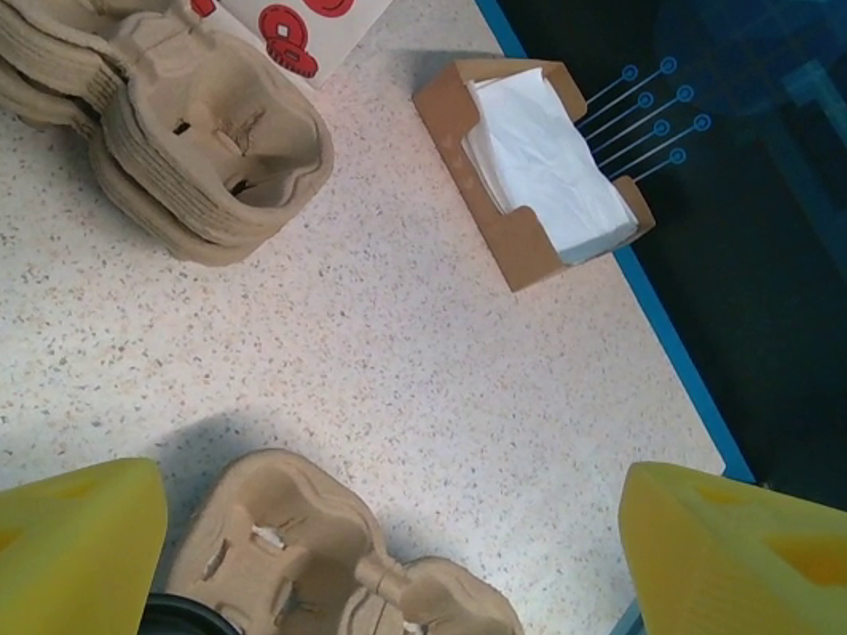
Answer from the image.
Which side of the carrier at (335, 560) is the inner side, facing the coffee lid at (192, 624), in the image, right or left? left
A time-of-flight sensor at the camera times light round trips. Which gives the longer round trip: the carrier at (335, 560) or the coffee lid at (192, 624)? the carrier
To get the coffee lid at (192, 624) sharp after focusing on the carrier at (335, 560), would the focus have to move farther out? no
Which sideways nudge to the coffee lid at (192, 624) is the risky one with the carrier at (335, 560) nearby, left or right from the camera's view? right
